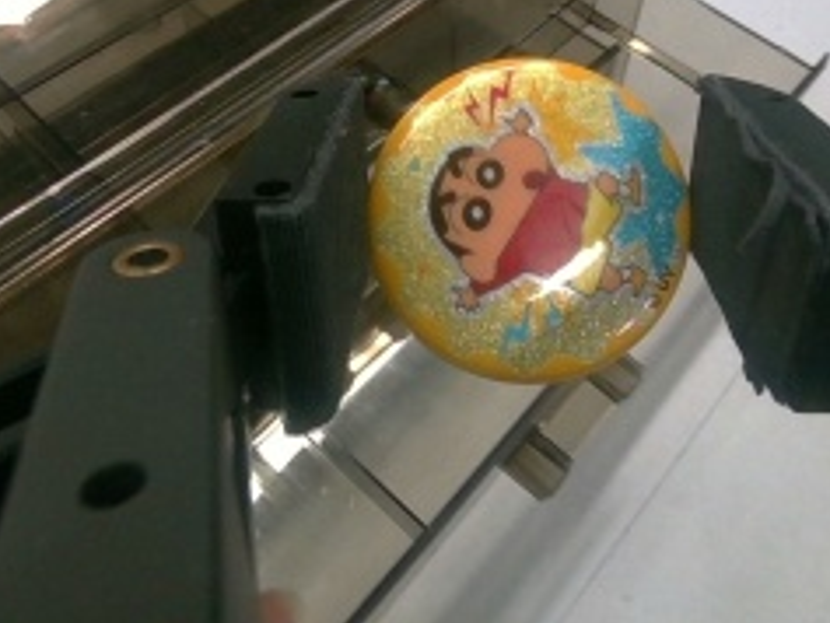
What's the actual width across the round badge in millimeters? 39 mm
